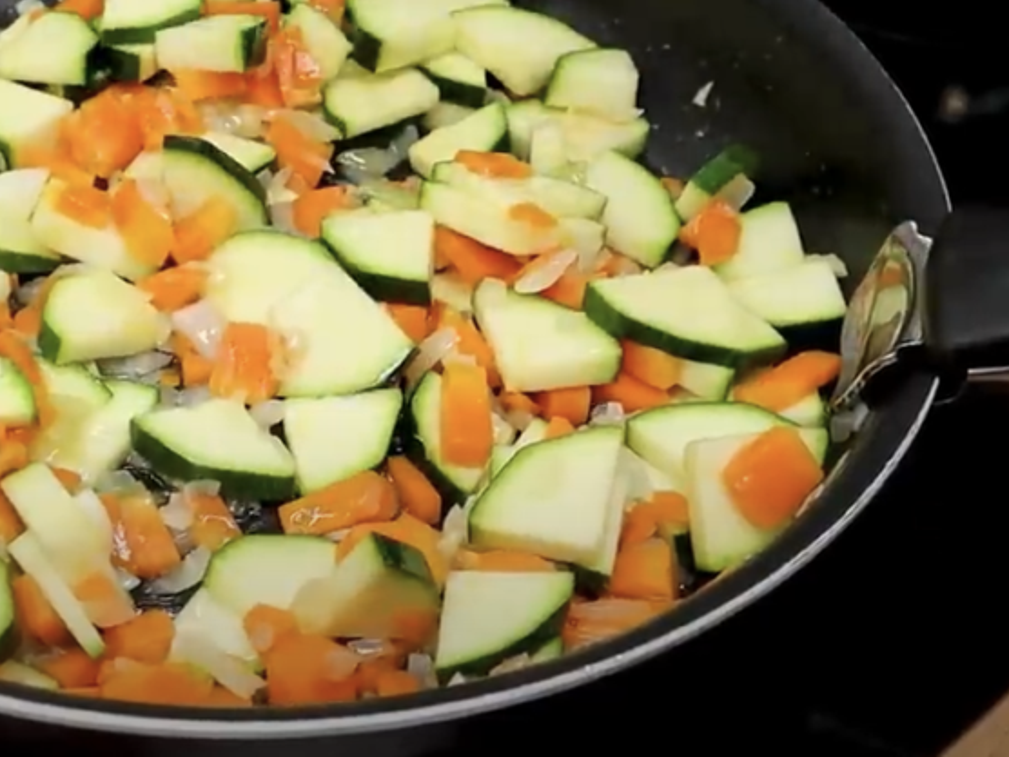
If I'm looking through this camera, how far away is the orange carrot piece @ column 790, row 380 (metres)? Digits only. 0.460
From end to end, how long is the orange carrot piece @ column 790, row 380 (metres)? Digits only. 0.023
